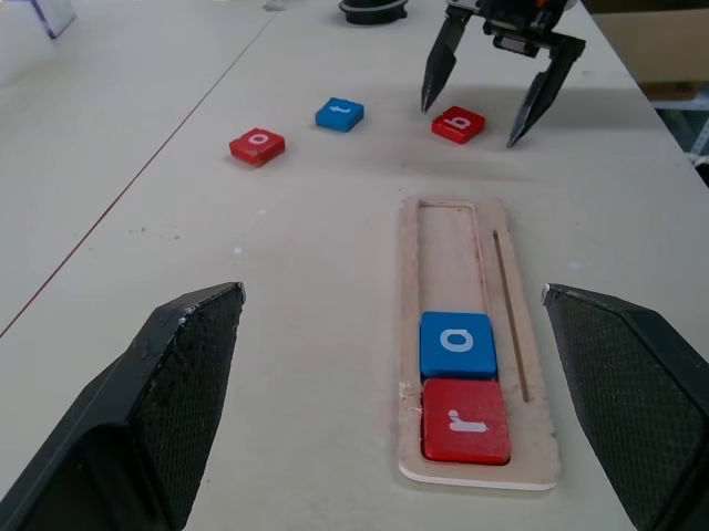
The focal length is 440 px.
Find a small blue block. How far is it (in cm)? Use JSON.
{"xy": [456, 345], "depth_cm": 18.9}
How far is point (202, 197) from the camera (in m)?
0.28
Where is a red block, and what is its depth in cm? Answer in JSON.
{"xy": [463, 409], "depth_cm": 16.9}
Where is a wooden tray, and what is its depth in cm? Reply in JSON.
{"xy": [459, 262], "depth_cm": 23.1}
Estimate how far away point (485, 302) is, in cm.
21.1
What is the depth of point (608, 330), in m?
0.08
